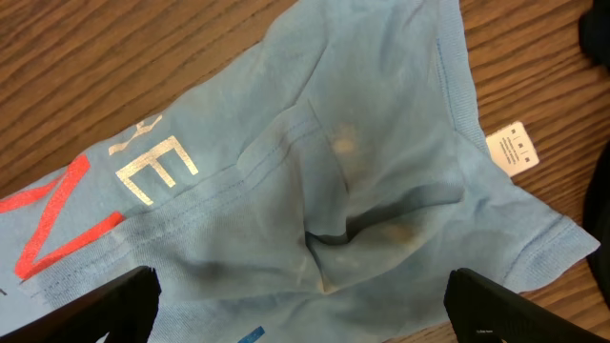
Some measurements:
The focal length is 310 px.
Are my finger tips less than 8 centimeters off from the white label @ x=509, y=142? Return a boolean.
false
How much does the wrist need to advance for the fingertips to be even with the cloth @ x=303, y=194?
About 6.5 centimeters, forward only.
